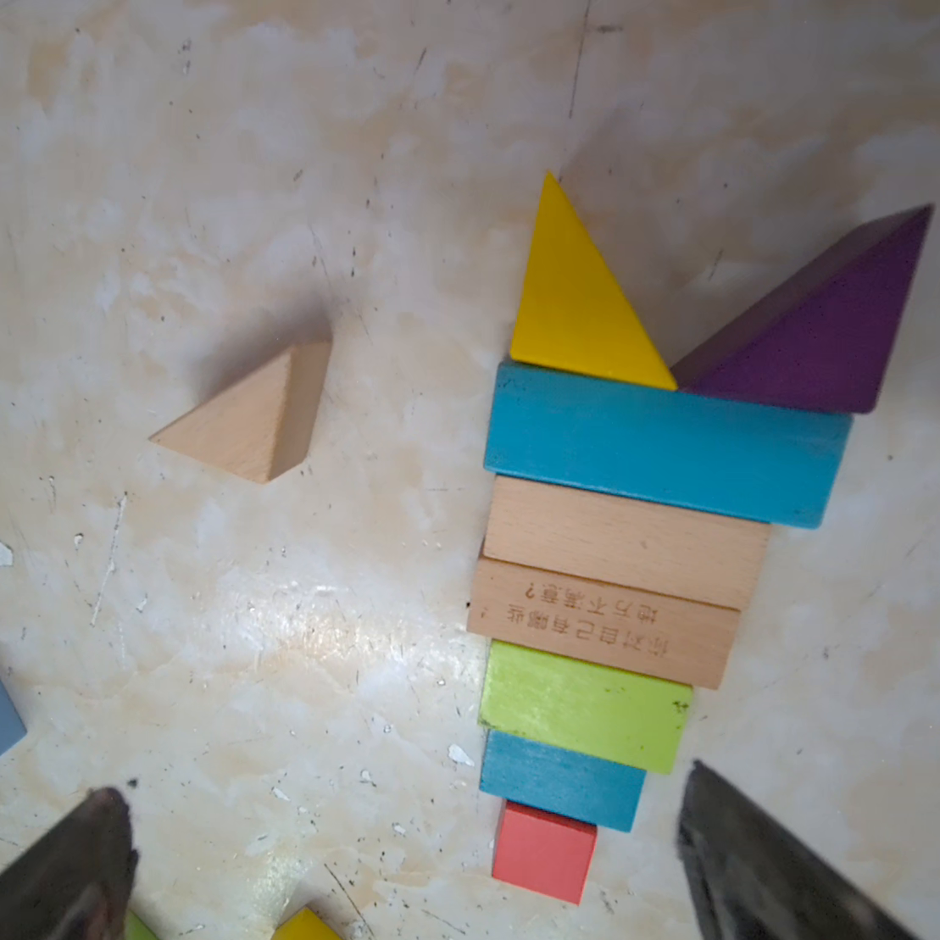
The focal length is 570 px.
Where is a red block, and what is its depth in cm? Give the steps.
Position in the image: (542, 842)
Opposite edges: (497, 840), (589, 866)
Size in the image = √((589 − 497)² + (866 − 840)²) = 96 px
Actual size ≈ 3.1 cm
Depth = focal length × actual size / size in the image = 570 × 3.1 / 96 = 18.4 cm
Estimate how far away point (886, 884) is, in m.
0.183
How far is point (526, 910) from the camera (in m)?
0.217
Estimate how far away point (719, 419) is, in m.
0.149
